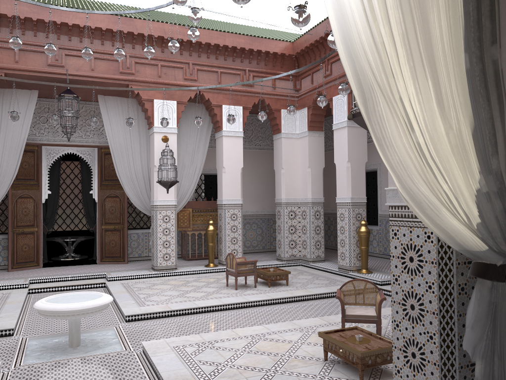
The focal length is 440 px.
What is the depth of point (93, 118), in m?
3.844
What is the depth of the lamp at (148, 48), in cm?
316.7
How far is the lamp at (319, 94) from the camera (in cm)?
320.6
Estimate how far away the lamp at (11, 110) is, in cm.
362.0
